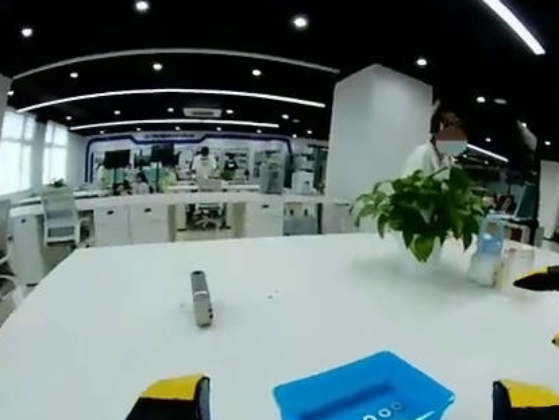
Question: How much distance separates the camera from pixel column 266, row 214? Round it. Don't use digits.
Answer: two hundred seventy-nine centimetres

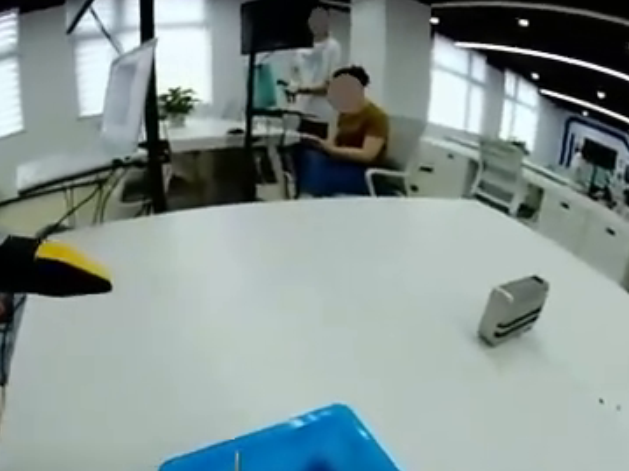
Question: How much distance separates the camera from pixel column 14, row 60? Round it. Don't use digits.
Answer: two hundred sixty-eight centimetres

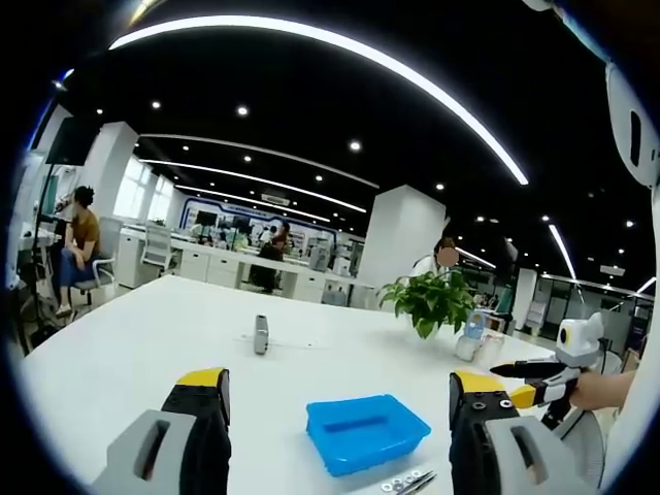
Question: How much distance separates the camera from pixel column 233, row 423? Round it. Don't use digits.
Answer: twenty-three centimetres

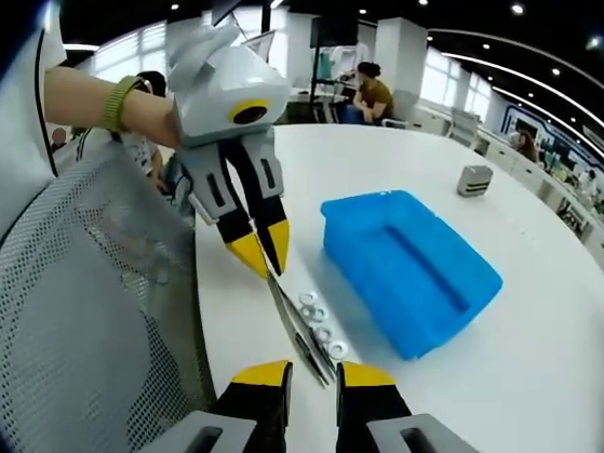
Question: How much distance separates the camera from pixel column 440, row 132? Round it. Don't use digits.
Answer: two hundred forty centimetres

